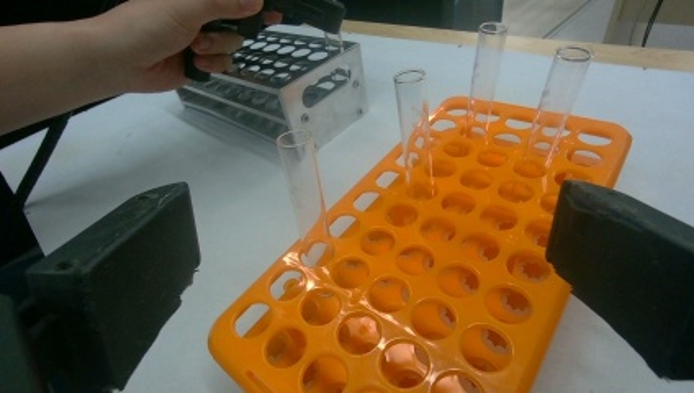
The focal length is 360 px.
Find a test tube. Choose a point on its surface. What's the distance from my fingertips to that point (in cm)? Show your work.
Where the fingertips would meet: at (374, 217), depth ~ 11.2 cm
Test tube: at (493, 31), depth ~ 19.4 cm
Forward = object depth - fingertip depth = 19.4 - 11.2 = 8.2 cm
Right of the fingertips ~ 7.2 cm
Down from the fingertips ~ -9.6 cm
Total distance = sqrt(forward**2 + right**2 + down**2) = sqrt(8.2**2 + 7.2**2 + (-9.6)**2) = 14.5 cm
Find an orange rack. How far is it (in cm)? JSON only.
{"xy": [424, 313], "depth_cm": 15.5}
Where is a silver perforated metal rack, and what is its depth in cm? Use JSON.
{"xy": [292, 89], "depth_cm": 29.7}
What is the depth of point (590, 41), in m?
1.939
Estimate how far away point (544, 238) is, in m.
0.173
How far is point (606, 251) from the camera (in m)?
0.071
